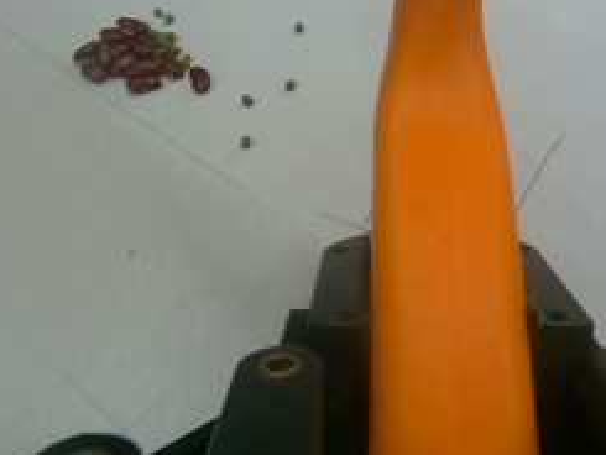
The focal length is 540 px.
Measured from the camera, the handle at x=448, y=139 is 89 mm away.
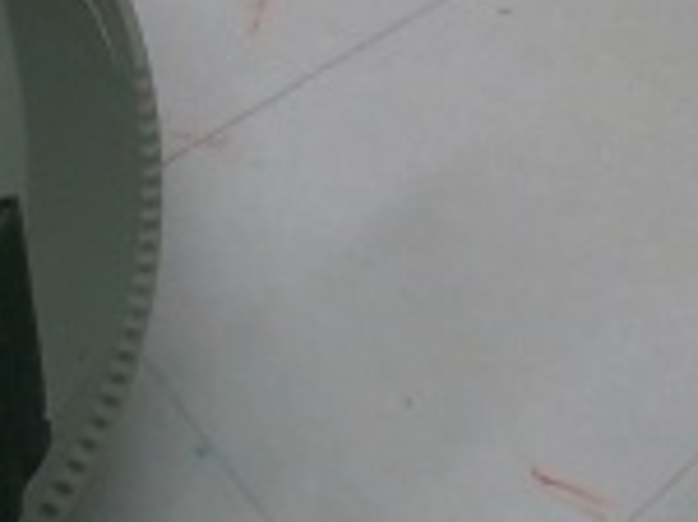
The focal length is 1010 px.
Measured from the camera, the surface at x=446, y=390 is 158 mm away.
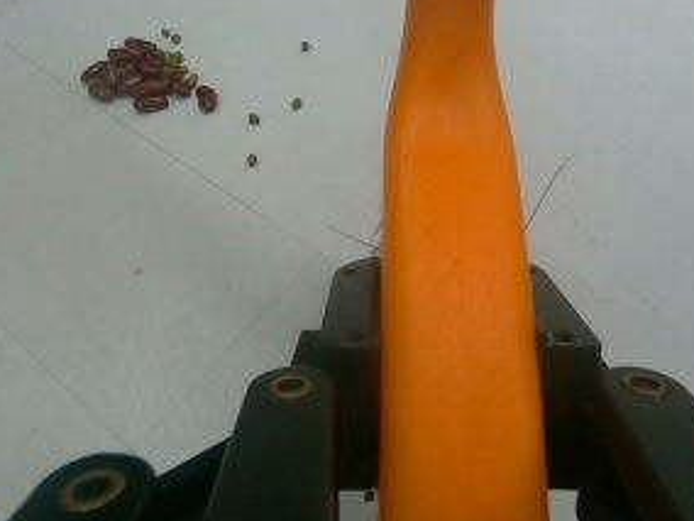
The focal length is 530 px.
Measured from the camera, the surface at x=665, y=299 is 189 mm away.
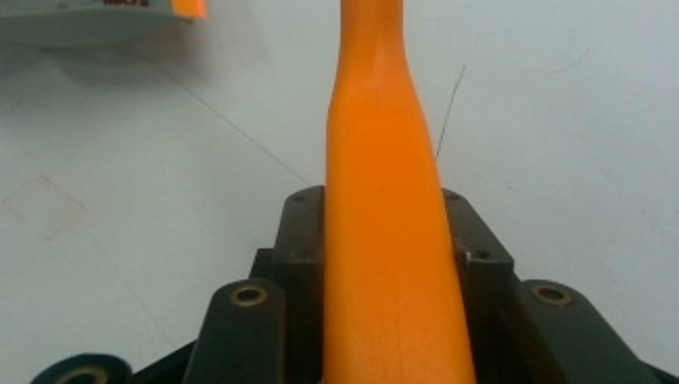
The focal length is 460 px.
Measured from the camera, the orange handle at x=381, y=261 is 78 mm away.
